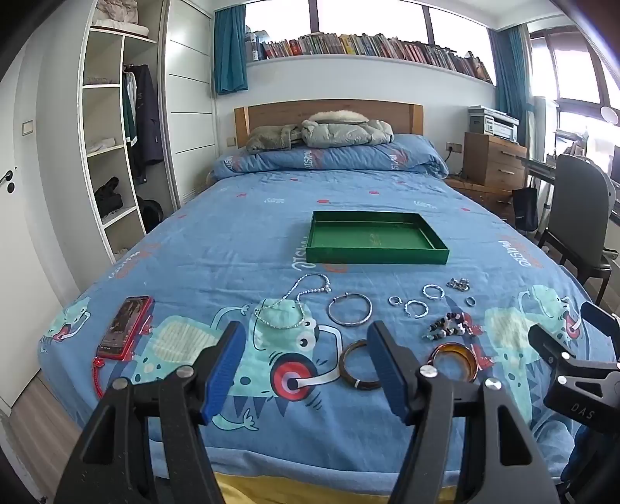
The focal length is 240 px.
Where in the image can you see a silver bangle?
(350, 309)

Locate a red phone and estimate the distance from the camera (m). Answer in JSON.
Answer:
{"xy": [126, 328], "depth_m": 0.337}

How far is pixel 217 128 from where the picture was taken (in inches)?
70.65

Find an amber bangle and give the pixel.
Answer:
(454,359)

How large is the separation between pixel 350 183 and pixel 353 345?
0.90 metres

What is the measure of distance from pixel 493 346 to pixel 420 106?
6.395ft

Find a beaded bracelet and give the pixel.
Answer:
(453, 328)

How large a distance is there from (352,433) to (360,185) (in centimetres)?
99.0

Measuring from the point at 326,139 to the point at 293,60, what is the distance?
3.109 ft

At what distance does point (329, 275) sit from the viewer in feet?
1.43

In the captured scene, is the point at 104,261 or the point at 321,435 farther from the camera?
the point at 104,261

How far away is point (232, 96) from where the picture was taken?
1632mm

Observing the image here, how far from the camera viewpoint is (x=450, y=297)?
0.36 meters

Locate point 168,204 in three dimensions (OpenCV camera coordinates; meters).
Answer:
(-0.967, -0.400, 1.432)

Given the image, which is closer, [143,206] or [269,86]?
[143,206]

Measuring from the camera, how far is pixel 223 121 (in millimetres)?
1755

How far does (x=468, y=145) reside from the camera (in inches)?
61.56

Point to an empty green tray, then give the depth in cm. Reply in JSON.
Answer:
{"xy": [378, 254], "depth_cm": 44.8}

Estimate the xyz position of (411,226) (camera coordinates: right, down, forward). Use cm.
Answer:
(29.1, -9.7, 61.2)

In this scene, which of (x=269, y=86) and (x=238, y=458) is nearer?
(x=238, y=458)

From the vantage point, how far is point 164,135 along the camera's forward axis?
1177 mm

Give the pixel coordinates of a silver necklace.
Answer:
(295,306)

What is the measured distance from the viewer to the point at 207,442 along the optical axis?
0.20 m
